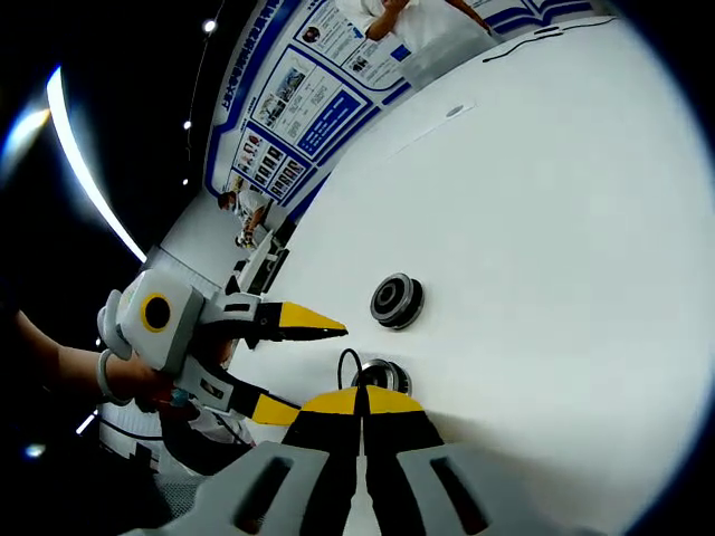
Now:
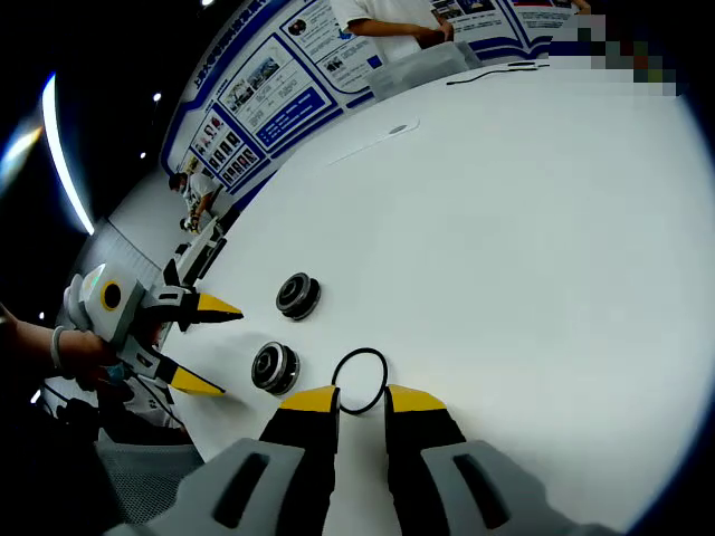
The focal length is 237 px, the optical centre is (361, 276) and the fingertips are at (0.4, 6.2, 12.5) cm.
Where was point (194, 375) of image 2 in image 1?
[289, 405]
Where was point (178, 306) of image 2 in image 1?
[251, 321]
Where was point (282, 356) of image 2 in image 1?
[391, 376]
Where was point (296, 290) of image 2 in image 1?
[397, 295]
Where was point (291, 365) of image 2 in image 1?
[402, 385]
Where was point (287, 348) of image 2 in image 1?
[394, 365]
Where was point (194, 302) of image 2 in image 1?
[274, 315]
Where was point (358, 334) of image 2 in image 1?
[471, 343]
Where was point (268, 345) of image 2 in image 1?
[370, 364]
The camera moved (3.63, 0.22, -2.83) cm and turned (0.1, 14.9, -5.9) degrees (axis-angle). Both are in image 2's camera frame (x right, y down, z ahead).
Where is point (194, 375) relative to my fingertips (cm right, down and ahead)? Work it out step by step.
In image 1: (289, 405)
Lens distortion: too large to triangulate
Depth: about 15.1 cm
Right of the camera: about -14.2 cm
Down from the camera: about 8.5 cm
Offset = (right, down, depth) - fingertips = (-14.2, 8.5, 15.1) - (0.4, 6.2, 12.5) = (-14.6, 2.3, 2.6) cm
Between the fingers? no
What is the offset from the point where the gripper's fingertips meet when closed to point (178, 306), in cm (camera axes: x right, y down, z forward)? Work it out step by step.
In image 1: (251, 321)
Lens distortion: too large to triangulate
Depth: about 18.1 cm
Right of the camera: about -18.1 cm
Down from the camera: about 3.0 cm
Offset = (right, down, depth) - fingertips = (-18.1, 3.0, 18.1) - (0.4, 6.2, 12.5) = (-18.5, -3.2, 5.6) cm
Between the fingers? no
